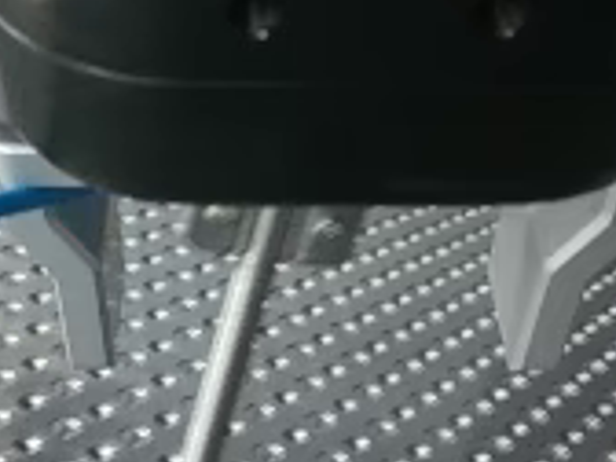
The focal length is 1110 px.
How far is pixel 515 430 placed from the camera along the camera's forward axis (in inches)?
14.77

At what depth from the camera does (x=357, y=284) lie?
438 millimetres

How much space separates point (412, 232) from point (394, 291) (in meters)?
0.063

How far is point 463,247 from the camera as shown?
499 millimetres

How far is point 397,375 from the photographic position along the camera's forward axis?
0.382m

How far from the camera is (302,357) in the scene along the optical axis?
376mm

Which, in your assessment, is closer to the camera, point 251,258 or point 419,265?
point 251,258

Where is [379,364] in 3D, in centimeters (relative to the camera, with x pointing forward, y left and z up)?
(38.5, -2.5, -4.6)

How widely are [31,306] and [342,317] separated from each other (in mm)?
115

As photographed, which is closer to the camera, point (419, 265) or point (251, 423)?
point (251, 423)

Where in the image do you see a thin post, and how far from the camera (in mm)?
[199,452], 216 mm

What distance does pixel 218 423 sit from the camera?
0.213 metres

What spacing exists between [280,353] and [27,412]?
0.319ft

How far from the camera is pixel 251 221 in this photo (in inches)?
7.41

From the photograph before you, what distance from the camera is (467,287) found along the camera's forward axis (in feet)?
1.517

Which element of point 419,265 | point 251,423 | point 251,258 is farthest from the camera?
point 419,265

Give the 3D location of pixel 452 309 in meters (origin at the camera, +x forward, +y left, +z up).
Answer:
(0.441, -0.057, -0.031)

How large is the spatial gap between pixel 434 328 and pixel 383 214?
100mm
